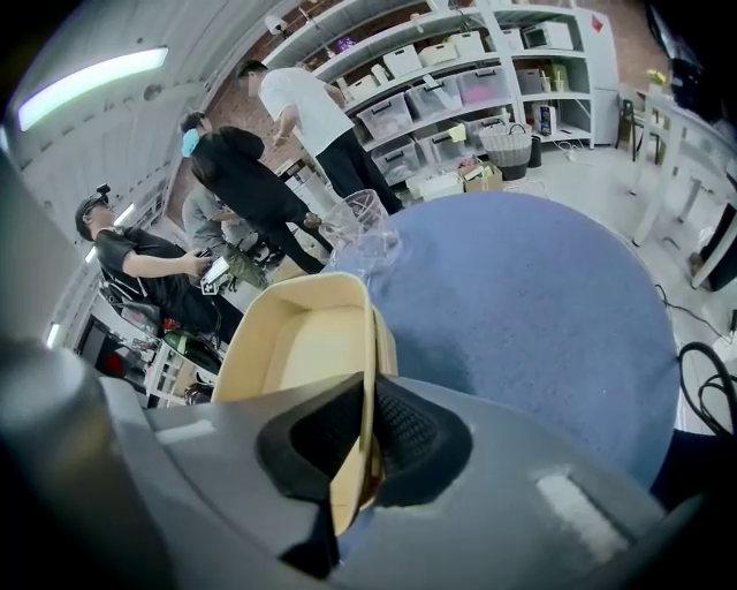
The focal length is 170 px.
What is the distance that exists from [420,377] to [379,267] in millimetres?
156

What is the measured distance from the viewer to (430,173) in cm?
148.0

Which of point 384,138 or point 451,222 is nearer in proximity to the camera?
point 451,222

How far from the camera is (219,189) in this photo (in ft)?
2.478

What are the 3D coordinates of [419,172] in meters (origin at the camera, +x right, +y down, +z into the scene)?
(0.497, -1.154, 1.488)

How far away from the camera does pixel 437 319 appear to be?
6.71 inches

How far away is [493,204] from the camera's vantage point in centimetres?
20.6

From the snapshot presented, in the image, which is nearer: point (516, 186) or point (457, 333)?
point (457, 333)

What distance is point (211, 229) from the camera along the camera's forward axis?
1.309m

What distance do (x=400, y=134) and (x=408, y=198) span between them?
1.964 feet

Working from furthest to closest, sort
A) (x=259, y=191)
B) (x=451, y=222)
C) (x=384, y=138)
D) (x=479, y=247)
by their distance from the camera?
(x=384, y=138)
(x=259, y=191)
(x=451, y=222)
(x=479, y=247)

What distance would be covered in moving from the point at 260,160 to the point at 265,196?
77.63 inches

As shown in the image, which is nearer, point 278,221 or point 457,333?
point 457,333

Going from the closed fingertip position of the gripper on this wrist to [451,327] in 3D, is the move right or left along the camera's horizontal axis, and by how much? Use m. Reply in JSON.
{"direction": "right", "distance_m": 0.087}

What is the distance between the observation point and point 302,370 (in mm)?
146

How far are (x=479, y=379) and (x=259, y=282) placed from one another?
211.1 centimetres

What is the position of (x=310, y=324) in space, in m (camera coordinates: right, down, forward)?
(-0.056, 0.033, 0.161)

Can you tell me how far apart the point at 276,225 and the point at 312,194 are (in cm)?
116.8

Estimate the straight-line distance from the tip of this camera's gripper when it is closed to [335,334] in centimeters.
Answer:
5.3

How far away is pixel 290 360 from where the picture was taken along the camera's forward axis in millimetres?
150

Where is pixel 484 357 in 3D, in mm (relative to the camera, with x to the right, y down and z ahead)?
(96, 57, 125)

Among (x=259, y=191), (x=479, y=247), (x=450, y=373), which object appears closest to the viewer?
(x=450, y=373)

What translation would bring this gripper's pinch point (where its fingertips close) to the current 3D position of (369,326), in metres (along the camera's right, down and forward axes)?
(0.007, -0.029, 0.004)

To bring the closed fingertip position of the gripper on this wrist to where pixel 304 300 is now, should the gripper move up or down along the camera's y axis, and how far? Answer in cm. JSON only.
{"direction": "up", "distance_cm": 4.4}

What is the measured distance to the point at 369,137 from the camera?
1294 mm

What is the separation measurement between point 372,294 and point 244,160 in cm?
112.0

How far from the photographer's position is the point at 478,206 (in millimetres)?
218
